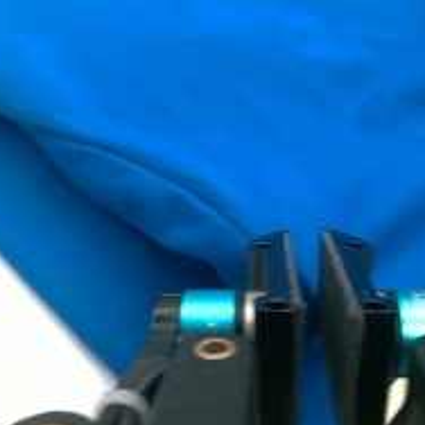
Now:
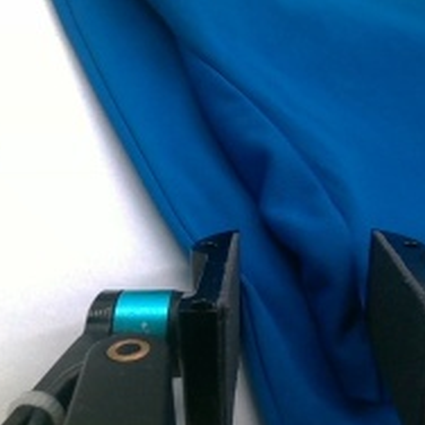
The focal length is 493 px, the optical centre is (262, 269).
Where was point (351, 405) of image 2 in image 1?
hidden
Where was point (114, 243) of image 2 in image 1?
out of view
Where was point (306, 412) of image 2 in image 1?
hidden
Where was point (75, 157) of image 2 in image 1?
out of view
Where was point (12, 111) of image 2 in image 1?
out of view
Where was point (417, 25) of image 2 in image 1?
out of view
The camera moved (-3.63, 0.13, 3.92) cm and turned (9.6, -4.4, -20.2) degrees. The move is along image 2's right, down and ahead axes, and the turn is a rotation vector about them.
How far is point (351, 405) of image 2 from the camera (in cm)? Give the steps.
Match in image 1: hidden, so can't triangulate
Depth: about 9.8 cm
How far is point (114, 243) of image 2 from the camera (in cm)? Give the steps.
Match in image 1: out of view, so can't triangulate
Depth: about 11.6 cm
